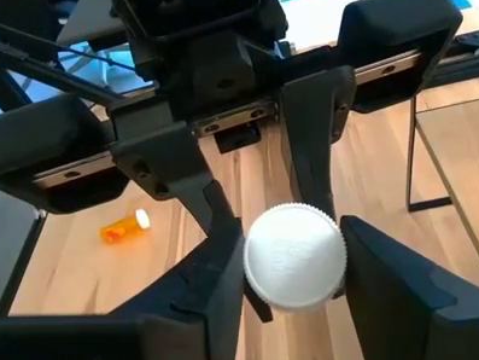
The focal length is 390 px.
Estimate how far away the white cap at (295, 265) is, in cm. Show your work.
Physical span ≈ 2.6 cm
Opposite edges: (295, 203), (295, 311)
Span in pixels = 311 − 203 = 108 px
Depth = focal length × physical span ÷ span in pixels = 390 × 2.6 ÷ 108 = 9.4 cm
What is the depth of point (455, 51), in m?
0.608
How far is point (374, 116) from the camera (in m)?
0.573
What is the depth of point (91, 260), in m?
0.521
